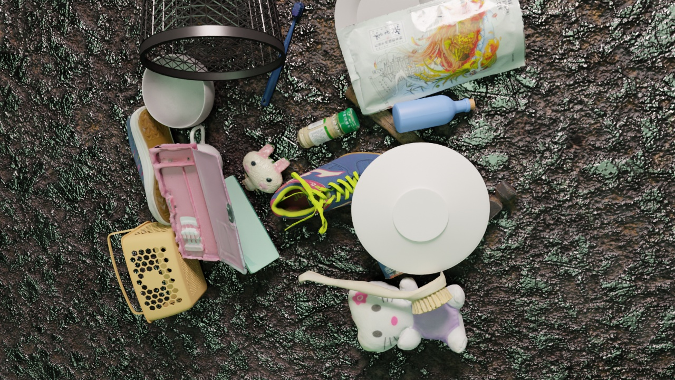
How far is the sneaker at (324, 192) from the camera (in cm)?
85.3
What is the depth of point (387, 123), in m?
0.81
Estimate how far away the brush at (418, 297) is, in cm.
83.8
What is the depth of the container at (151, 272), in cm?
98.4
